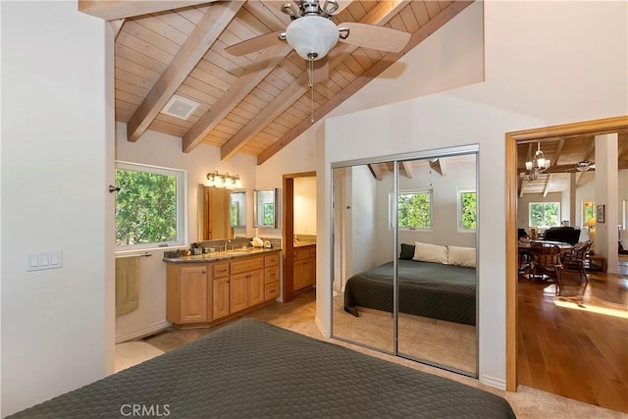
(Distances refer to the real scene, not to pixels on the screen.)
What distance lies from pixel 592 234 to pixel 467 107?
8763 millimetres

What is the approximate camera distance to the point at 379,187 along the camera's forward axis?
3.07 m

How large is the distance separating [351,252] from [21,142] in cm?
292

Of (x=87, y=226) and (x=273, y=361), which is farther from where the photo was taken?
(x=87, y=226)

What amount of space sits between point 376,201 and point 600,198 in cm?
675

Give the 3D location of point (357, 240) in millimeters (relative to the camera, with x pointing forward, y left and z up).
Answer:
(3340, -513, -369)

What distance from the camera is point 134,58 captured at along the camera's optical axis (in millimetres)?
2549

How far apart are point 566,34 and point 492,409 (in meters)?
2.57

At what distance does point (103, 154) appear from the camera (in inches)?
78.0

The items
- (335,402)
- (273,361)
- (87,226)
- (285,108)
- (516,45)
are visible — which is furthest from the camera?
(285,108)

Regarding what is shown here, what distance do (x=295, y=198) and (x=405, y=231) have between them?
3486 millimetres

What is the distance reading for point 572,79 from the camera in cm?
209

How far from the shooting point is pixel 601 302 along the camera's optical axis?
422cm

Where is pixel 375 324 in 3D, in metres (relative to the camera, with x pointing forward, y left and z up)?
(3.31, -0.71, -1.34)

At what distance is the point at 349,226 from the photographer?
133 inches

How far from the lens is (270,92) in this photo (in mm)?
3641

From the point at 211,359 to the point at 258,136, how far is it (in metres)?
3.49

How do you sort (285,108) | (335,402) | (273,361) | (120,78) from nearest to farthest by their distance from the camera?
(335,402) → (273,361) → (120,78) → (285,108)

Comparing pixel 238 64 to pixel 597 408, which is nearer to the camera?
pixel 597 408

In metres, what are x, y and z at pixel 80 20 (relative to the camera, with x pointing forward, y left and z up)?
(1.91, 1.57, 1.27)

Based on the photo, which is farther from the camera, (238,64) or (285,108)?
(285,108)

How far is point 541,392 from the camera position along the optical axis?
2.22 metres

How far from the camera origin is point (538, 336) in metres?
3.19
